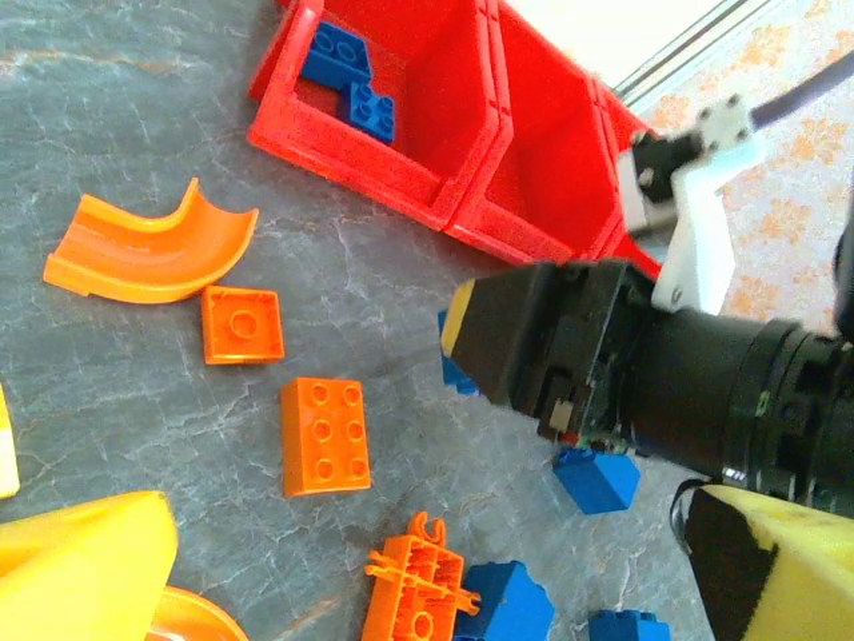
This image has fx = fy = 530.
the orange brick at <324, 434> left/right of gripper: left
